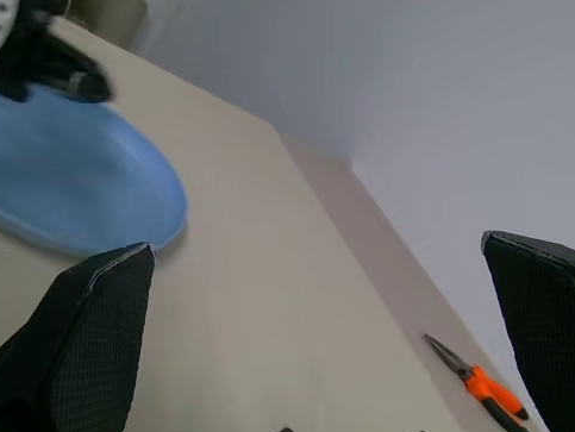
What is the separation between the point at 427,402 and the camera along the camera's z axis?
454mm

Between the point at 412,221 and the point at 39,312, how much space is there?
739 millimetres

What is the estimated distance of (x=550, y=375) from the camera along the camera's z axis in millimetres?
80

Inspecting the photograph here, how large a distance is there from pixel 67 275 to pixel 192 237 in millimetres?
335

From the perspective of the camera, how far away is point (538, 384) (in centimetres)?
8.4

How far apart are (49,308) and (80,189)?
306 mm

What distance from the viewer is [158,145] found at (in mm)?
490

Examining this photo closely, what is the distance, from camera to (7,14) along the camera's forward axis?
0.712 feet

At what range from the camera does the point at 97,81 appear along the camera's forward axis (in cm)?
28.5

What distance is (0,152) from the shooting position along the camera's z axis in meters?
0.316

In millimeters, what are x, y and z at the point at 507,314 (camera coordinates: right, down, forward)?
(44, 20, 95)

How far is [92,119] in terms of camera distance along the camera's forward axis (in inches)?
16.50

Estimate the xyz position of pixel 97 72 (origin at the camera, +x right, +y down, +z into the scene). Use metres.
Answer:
(-0.116, -0.088, 0.284)

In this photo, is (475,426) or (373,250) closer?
(475,426)

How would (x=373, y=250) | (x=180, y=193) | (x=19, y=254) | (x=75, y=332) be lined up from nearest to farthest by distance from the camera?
(x=75, y=332) → (x=19, y=254) → (x=180, y=193) → (x=373, y=250)

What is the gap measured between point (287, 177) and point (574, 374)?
614 millimetres

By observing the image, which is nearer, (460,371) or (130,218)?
(130,218)

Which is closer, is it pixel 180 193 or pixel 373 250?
pixel 180 193

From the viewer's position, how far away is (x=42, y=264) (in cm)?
27.6

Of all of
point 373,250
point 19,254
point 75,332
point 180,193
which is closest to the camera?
point 75,332

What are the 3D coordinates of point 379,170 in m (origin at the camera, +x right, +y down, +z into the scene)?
(0.159, -0.079, 0.828)

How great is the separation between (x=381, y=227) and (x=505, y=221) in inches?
7.21

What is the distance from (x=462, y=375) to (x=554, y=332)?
1.699ft
